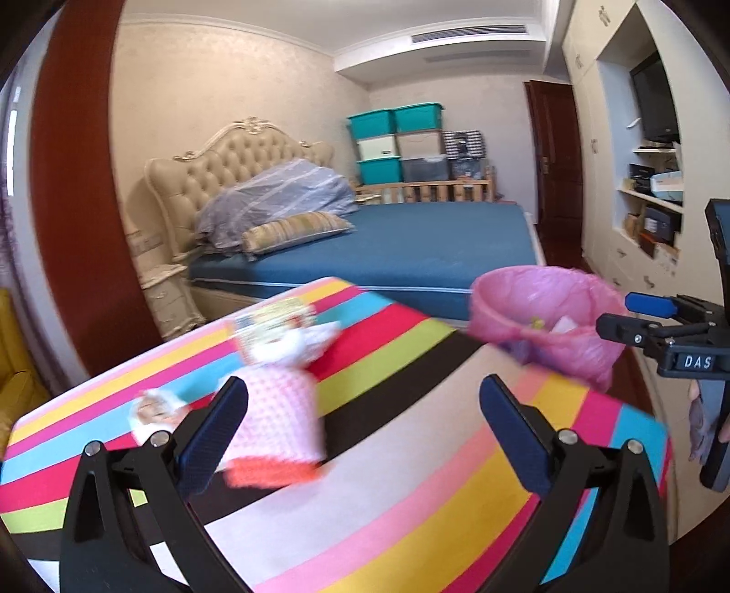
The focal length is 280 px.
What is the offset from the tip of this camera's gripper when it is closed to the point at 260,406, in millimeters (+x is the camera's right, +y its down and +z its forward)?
(-75, 42, 54)

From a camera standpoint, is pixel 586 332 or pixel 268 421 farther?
pixel 586 332

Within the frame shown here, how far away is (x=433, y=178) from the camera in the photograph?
9.792ft

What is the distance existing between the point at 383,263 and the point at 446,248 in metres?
0.262

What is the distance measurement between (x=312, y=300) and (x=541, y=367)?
34.7 cm

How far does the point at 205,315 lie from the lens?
168.2cm

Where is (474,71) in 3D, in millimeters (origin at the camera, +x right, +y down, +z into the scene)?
(1514, -3164, 2701)

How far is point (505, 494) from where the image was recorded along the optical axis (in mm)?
139

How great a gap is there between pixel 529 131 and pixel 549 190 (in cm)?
86.4

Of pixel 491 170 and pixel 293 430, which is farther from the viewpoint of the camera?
pixel 491 170

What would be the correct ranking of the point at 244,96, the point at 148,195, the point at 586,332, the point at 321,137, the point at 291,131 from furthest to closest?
the point at 321,137
the point at 291,131
the point at 244,96
the point at 148,195
the point at 586,332

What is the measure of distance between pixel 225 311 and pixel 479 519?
5.470ft

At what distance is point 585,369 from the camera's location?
0.715 ft

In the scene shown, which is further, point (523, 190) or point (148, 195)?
point (523, 190)

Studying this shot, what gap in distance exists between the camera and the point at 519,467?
0.069m

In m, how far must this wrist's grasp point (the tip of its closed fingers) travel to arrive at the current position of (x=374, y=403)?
0.126

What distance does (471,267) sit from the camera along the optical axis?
822mm

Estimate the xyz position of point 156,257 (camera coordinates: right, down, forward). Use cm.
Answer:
(-142.7, -29.4, 152.6)

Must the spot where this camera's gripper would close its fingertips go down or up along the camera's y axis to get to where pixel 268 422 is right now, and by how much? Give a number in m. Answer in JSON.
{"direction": "down", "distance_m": 0.050}

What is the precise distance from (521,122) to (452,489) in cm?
415.1

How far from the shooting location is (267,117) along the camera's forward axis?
213.6 cm

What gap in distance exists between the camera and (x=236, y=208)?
1.506 metres

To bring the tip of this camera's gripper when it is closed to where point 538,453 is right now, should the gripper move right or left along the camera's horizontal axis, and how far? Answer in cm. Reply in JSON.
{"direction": "right", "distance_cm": 5.0}

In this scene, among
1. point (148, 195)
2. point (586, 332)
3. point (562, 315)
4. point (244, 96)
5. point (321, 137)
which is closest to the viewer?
point (586, 332)

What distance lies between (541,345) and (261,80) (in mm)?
3019

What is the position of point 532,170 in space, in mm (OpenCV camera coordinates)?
(2256, -1756, 3022)

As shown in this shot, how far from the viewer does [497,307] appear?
41.7 cm
